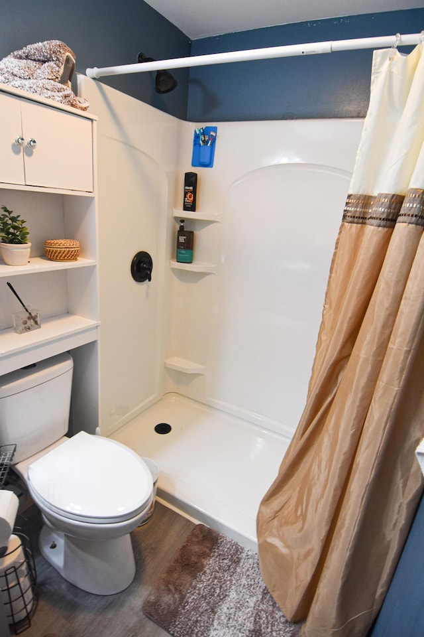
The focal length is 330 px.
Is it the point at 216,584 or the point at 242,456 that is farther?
the point at 242,456

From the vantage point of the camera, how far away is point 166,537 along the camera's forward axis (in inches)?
59.5

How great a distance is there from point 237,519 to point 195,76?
2404 mm

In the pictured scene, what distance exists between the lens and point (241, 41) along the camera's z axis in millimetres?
1795

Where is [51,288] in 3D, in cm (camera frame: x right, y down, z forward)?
(-74, -14, 152)

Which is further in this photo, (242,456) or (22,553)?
(242,456)

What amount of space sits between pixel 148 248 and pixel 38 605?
166 cm

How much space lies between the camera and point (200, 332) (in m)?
2.28

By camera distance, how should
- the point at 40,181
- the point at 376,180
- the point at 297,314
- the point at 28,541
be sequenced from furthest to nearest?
the point at 297,314
the point at 28,541
the point at 40,181
the point at 376,180

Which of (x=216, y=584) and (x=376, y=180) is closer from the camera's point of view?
(x=376, y=180)

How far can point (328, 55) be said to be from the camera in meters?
1.61

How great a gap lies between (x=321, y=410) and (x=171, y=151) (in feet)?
5.34

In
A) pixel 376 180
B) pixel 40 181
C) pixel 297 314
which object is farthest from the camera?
pixel 297 314

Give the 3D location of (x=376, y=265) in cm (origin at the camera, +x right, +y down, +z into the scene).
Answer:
(48, -16, 96)

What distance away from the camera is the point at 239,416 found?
7.41 ft

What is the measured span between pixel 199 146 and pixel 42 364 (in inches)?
57.8

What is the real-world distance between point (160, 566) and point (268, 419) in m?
1.04

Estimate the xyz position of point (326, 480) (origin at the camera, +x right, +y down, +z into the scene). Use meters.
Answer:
(0.37, 0.53, 1.08)

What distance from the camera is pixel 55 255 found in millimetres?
1344

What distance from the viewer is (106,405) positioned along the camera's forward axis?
1893 mm

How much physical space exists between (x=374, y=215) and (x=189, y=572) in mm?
1508

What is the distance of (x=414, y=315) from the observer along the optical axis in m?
0.85

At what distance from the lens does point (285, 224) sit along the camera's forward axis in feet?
6.08
